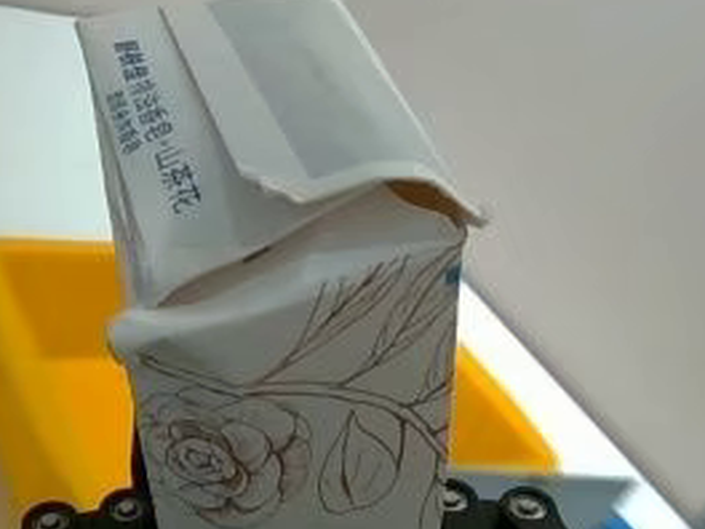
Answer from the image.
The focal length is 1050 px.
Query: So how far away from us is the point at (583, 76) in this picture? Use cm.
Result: 70.6 cm
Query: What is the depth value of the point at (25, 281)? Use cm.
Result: 49.4 cm
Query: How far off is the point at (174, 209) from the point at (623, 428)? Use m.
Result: 0.626 m
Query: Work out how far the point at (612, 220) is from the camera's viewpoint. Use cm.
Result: 69.1 cm
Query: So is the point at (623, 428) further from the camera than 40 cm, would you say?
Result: yes
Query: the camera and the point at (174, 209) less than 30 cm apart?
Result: yes
